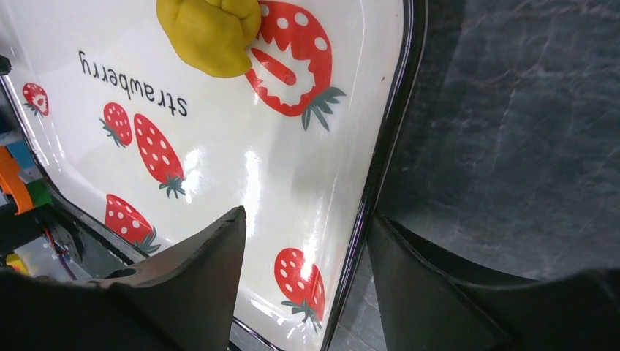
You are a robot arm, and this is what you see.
Is the gripper's aim off the tray at (167, 144) by no more than 4 centimetres?
(1) Yes
(2) No
-> 2
Tell me the sideways distance I'd have to cover to line up with the yellow dough at (210, 27).
(1) right 3.7 centimetres
(2) left 3.7 centimetres
-> 2
